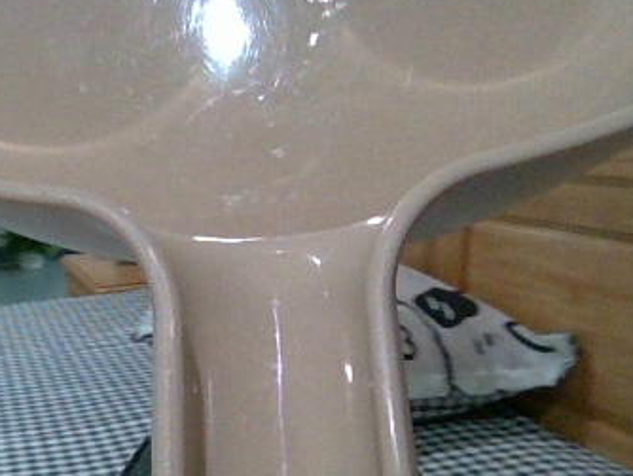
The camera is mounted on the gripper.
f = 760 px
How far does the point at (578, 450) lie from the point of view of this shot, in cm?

87.1 cm

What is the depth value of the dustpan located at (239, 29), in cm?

16.8 cm

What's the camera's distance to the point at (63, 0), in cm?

17.2 cm

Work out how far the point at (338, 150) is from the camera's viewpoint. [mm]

157 mm

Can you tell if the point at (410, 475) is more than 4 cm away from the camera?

yes

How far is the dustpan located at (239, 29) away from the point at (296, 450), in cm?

11.0 cm

